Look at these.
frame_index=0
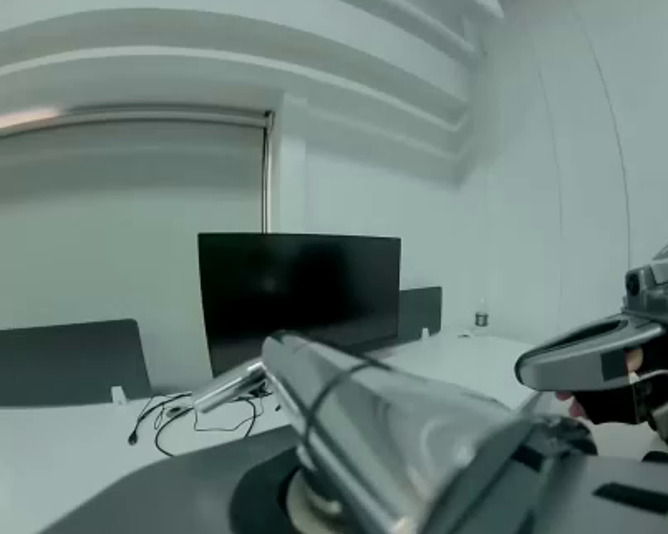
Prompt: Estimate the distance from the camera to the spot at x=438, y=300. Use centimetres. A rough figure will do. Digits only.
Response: 112

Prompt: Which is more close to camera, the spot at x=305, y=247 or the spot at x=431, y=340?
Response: spot at x=305, y=247

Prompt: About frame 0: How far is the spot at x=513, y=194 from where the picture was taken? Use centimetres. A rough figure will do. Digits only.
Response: 101

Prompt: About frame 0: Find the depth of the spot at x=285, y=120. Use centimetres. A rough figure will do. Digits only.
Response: 87

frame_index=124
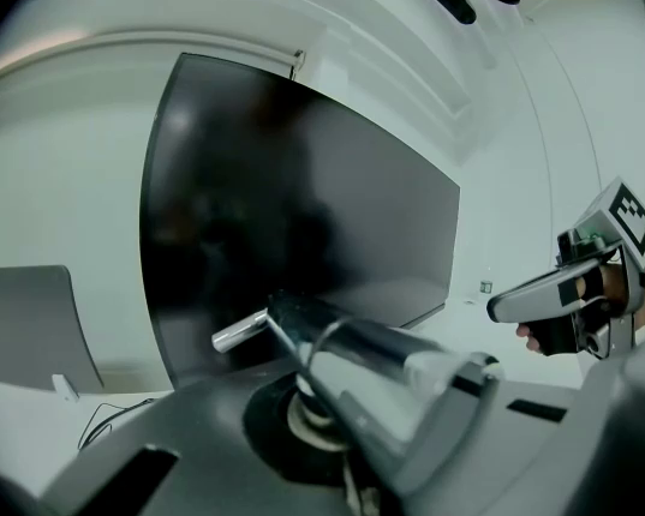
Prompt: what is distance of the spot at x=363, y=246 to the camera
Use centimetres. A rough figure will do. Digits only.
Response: 24

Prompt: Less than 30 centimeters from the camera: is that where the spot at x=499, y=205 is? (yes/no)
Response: No

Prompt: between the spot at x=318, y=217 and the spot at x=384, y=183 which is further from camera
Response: spot at x=384, y=183

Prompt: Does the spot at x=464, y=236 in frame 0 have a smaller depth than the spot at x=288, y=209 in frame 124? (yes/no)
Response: No

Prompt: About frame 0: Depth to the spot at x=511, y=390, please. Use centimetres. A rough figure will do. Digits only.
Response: 56

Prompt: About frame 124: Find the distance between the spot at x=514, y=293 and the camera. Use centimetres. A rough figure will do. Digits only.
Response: 10

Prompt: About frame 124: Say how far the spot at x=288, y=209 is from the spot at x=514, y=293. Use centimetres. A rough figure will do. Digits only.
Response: 22

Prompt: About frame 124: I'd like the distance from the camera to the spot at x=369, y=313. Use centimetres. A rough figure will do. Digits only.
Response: 27

